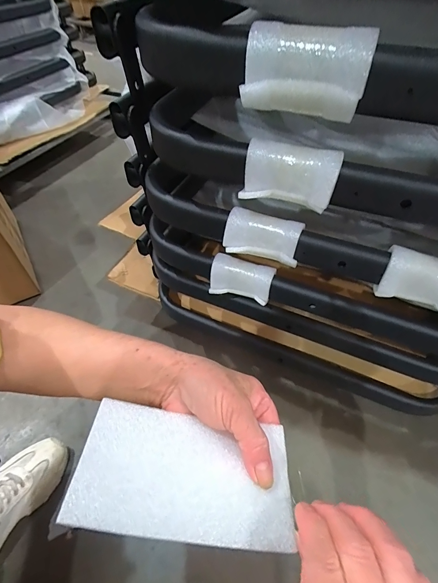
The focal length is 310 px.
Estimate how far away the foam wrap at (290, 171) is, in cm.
26.8
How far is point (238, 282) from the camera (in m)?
0.39
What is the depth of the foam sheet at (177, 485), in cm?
20.5
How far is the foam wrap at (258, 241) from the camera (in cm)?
33.9
